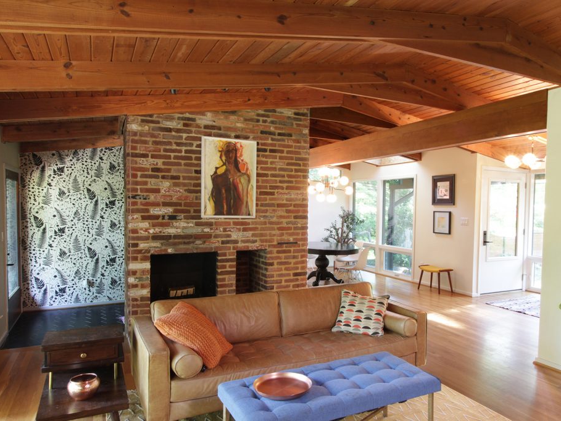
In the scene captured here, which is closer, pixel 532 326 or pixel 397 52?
pixel 397 52

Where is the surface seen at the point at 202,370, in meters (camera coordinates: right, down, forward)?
(-0.52, 1.07, 2.81)

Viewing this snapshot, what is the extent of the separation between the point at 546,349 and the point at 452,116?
2742 millimetres

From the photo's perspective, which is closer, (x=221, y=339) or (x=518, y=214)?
(x=221, y=339)

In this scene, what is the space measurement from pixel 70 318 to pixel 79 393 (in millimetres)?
3925

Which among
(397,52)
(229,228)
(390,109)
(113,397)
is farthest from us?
(390,109)

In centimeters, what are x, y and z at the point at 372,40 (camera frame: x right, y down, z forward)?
(62, -114, 278)

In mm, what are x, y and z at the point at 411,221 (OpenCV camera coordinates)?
(2709, 222, 8492)

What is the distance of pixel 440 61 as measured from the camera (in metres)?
4.28

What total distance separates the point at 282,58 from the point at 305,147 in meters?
1.69

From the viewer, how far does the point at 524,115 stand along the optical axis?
4153mm

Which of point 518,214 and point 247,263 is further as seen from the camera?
point 518,214

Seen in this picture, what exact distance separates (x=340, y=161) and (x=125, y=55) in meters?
4.54

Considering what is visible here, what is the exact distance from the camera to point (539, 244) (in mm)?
7408

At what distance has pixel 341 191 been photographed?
10119mm

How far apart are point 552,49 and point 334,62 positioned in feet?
6.21

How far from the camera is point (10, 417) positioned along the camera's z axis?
2983mm

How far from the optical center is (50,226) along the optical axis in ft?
21.1

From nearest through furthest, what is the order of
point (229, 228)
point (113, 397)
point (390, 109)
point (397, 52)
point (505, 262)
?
point (113, 397) < point (397, 52) < point (229, 228) < point (390, 109) < point (505, 262)

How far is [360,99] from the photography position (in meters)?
5.73

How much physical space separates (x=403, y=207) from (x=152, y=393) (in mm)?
7099

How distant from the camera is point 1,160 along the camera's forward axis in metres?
4.99

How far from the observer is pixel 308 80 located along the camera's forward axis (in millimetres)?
3818
